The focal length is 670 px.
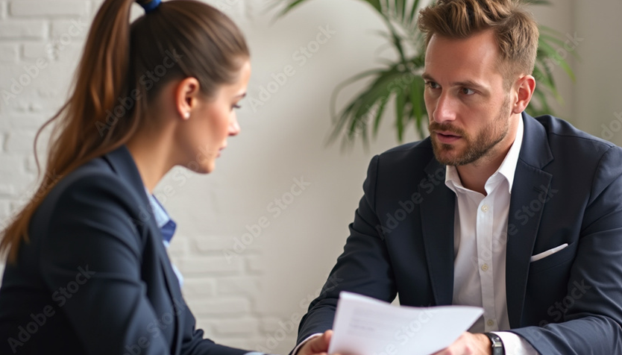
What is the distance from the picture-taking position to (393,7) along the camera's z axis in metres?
2.61

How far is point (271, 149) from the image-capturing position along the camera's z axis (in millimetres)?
2843

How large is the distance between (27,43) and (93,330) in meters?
2.17

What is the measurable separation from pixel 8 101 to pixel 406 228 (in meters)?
1.88

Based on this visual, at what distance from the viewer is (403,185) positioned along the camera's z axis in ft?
5.58

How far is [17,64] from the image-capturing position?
2739mm

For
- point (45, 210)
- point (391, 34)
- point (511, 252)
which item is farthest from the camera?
point (391, 34)

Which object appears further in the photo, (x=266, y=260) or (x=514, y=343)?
(x=266, y=260)

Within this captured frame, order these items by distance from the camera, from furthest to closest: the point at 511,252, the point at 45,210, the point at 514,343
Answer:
1. the point at 511,252
2. the point at 514,343
3. the point at 45,210

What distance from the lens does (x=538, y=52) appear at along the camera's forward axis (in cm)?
238

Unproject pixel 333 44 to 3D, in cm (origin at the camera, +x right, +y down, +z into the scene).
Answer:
(9, -56, 282)

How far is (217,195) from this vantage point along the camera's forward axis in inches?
111

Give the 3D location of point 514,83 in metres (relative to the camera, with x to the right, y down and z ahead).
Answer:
(0.52, -0.24, 1.68)

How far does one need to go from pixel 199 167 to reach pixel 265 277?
72.3 inches

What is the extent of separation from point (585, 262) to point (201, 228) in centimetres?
174

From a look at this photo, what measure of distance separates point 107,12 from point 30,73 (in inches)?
75.6

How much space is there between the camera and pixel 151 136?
40.9 inches

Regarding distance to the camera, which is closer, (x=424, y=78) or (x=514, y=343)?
(x=514, y=343)

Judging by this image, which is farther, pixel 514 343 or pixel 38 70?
pixel 38 70

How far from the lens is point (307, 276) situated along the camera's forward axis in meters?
2.88

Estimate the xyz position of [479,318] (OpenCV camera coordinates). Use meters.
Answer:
(0.40, 0.34, 1.58)

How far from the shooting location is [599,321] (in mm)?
1363

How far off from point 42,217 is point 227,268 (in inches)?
76.3
